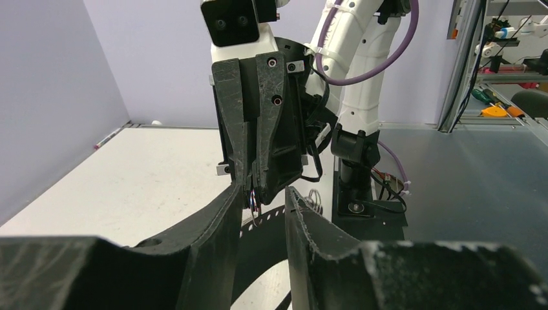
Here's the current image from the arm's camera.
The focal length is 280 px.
[request] Compute the depth of the surface at (x=114, y=84) in camera coordinates. Use a full sentence.
[reply] From the viewpoint of this photo, the surface at (x=114, y=84) is 945 mm away.
[request] Compute the depth of the surface at (x=227, y=232) in camera coordinates. Use a full sentence.
[reply] From the viewpoint of this photo, the surface at (x=227, y=232) is 101 mm away.
[request] Compute the depth of the surface at (x=441, y=47) in camera coordinates. Use a full sentence.
[reply] From the viewpoint of this photo, the surface at (x=441, y=47) is 692 mm away.
[request] Compute the depth of the surface at (x=29, y=30) in camera coordinates. Use a full sentence.
[reply] From the viewpoint of this photo, the surface at (x=29, y=30) is 669 mm away.
[request] Compute the depth of the surface at (x=297, y=124) in camera coordinates. Use a full sentence.
[reply] From the viewpoint of this photo, the surface at (x=297, y=124) is 232 mm away.
[request] Compute the depth of the surface at (x=106, y=99) in camera coordinates. Use a full sentence.
[reply] From the viewpoint of this photo, the surface at (x=106, y=99) is 914 mm away.
[request] Can you tell how far the surface at (x=505, y=131) is from the camera? Use a full sentence.
[reply] Relative to the camera, the surface at (x=505, y=131) sits at a depth of 746 mm.
[request] How far are the surface at (x=227, y=232) and the surface at (x=441, y=47) from each other? Use a full sentence.
[reply] In the real scene, the surface at (x=227, y=232) and the surface at (x=441, y=47) are separated by 797 mm, point to point.
